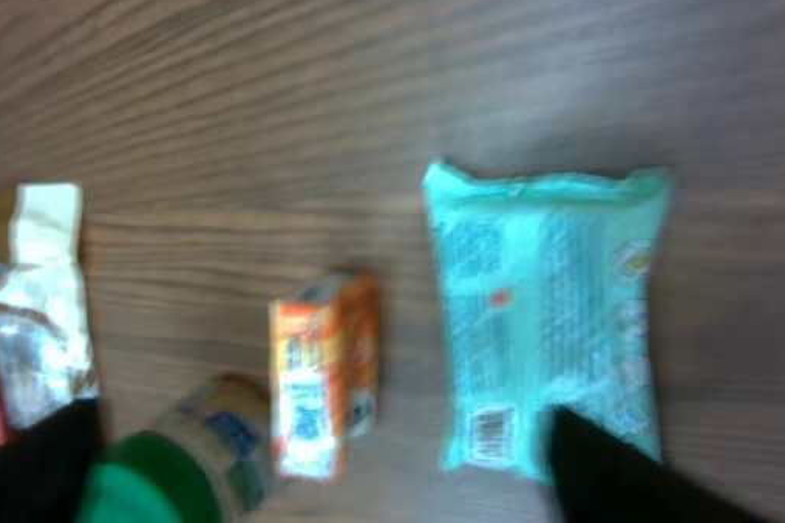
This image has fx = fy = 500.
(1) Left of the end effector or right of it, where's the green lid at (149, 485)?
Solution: left
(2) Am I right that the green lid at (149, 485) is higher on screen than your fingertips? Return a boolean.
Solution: false
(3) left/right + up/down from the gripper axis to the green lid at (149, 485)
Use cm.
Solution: left by 6.8 centimetres; down by 9.4 centimetres
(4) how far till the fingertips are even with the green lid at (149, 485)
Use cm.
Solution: 6.4 centimetres
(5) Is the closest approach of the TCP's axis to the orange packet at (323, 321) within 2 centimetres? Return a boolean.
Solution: false
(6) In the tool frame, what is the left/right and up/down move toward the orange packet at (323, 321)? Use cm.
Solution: left by 0.1 centimetres; down by 3.0 centimetres
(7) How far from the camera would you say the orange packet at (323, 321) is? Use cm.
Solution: 18.2 centimetres
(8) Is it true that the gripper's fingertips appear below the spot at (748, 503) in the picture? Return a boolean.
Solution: false
